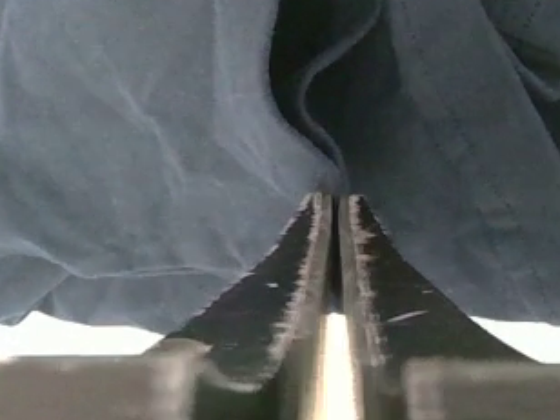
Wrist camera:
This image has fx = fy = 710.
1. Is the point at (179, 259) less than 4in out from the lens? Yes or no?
No
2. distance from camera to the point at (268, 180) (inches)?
6.1
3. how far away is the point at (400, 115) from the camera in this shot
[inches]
6.1
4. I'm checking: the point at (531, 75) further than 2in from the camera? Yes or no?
Yes
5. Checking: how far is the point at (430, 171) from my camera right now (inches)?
6.2
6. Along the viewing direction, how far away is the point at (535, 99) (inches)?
6.1
